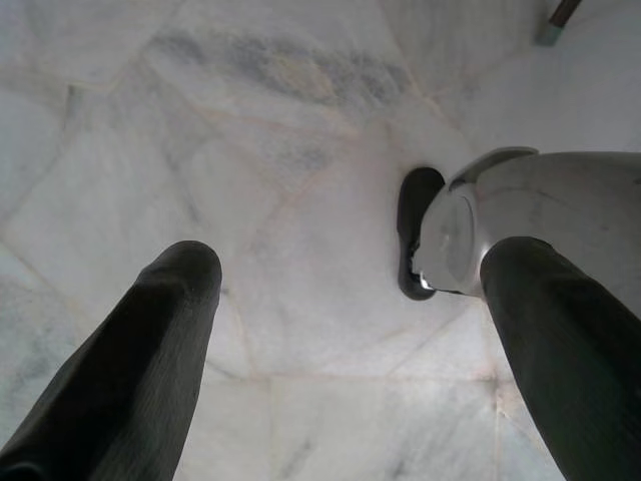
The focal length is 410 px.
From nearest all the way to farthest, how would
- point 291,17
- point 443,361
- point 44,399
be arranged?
point 44,399
point 291,17
point 443,361

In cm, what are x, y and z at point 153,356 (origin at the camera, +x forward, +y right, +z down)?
(6.3, -2.6, 1.8)

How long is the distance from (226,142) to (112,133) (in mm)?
172

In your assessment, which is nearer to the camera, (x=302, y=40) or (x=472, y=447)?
(x=302, y=40)

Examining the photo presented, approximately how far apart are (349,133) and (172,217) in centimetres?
28.8

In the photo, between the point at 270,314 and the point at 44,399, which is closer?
the point at 44,399

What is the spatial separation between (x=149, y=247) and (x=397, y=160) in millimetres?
389

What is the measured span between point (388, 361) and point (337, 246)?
0.631ft

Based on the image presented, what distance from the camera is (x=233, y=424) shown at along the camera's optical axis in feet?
2.118

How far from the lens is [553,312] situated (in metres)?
0.074

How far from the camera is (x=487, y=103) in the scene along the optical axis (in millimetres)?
559

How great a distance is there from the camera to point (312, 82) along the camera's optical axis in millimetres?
568

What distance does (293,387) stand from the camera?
2.072 feet

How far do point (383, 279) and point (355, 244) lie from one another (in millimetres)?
66

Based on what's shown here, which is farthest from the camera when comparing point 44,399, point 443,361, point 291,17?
point 443,361

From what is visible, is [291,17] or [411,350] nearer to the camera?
[291,17]

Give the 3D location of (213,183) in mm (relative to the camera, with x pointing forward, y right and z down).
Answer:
(597, -161, -82)

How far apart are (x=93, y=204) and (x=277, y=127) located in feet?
1.000

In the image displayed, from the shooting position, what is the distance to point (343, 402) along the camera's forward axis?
2.068ft

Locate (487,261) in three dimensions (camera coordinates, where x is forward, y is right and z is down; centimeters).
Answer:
(10.5, 4.2, 0.5)

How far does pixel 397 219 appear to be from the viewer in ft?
1.926

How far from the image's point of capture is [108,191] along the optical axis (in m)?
0.611

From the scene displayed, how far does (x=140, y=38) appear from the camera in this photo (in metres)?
0.576
